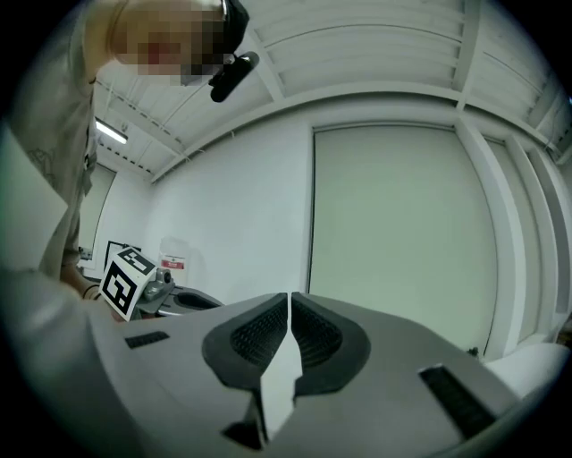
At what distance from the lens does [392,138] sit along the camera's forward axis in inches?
34.59

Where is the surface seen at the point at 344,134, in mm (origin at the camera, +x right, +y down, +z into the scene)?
(521, -874, 1051)

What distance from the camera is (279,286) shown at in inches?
30.15

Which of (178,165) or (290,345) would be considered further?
(178,165)

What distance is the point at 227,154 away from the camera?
4.430 feet

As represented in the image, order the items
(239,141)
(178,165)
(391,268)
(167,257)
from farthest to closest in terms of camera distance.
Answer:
1. (178,165)
2. (239,141)
3. (167,257)
4. (391,268)

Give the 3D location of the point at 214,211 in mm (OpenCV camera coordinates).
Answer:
(-688, -162, 1158)

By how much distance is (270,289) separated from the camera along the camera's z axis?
0.780 m

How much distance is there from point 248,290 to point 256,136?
1444mm

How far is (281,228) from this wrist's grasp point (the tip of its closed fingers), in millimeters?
758

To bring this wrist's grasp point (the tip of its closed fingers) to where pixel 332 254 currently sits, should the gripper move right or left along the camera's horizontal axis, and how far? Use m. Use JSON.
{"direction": "right", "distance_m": 0.293}

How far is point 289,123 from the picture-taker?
1121 mm

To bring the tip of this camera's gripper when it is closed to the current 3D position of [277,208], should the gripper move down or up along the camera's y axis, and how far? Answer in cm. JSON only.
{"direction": "up", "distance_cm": 19.0}

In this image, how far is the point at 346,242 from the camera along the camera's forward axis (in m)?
0.824

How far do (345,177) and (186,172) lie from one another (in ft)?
7.240

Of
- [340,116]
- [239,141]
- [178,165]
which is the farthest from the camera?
[178,165]

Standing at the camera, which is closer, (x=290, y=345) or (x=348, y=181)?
(x=290, y=345)

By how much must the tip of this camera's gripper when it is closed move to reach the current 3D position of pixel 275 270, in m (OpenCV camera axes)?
(-0.069, 0.201, 0.694)

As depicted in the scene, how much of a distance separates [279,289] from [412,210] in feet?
3.309

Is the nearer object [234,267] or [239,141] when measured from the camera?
[234,267]

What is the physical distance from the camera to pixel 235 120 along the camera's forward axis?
1.208 m

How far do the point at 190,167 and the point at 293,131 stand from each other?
164.2 cm

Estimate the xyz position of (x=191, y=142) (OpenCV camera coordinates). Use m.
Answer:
(-1.494, -1.338, 1.622)

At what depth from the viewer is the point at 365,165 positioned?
90.9 cm

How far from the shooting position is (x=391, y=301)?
634mm

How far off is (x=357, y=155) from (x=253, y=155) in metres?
0.928

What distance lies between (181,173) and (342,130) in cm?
235.9
